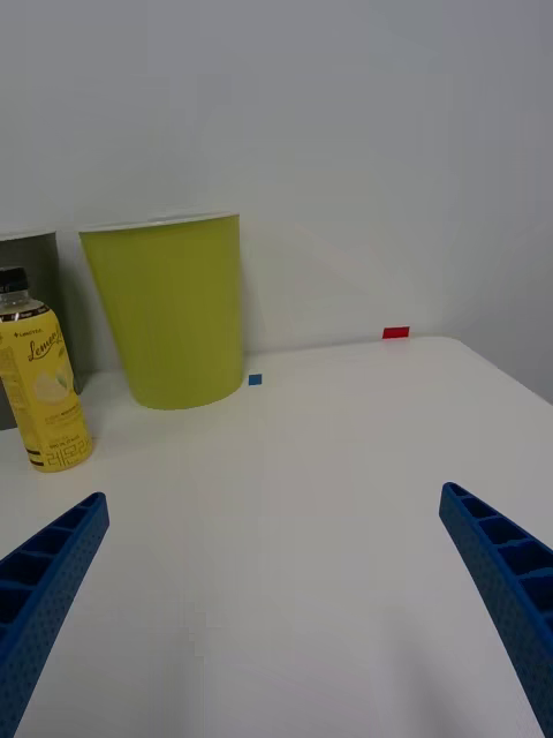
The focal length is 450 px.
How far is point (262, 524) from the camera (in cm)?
37.1
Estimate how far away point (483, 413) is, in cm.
50.9
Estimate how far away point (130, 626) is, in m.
0.291
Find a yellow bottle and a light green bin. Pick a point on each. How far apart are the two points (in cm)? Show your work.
Yellow bottle: pixel (35, 370), depth ~ 42.4 cm
Light green bin: pixel (173, 308), depth ~ 52.3 cm
Difference across the image ~ 13.0 cm
Depth difference = 52.3 - 42.4 = 9.9 cm
Distance = sqrt(difference across the image**2 + depth difference**2) = sqrt(13.0**2 + 9.9**2) = 16.3 cm
